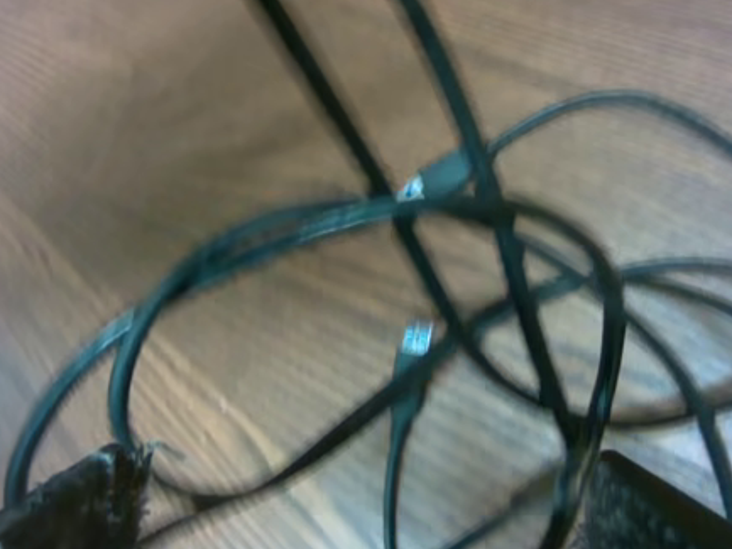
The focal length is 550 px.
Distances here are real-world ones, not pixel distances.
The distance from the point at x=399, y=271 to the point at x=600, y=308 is 86 millimeters.
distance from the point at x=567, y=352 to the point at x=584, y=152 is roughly 86 millimeters
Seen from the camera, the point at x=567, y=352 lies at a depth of 214 millimeters.
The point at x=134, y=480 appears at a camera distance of 87 millimeters.
